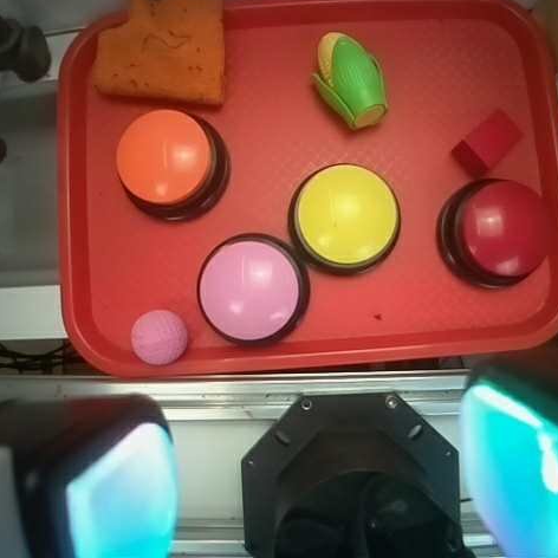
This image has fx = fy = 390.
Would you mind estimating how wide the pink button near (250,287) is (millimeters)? I'd say 79 millimeters.
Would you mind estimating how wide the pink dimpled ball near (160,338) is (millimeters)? I'd say 40 millimeters.
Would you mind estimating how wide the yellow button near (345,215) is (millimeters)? I'd say 81 millimeters.
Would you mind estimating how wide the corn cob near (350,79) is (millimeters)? I'd say 46 millimeters.
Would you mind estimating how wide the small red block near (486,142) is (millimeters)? I'd say 33 millimeters.
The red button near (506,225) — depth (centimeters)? Approximately 27.9 centimeters.
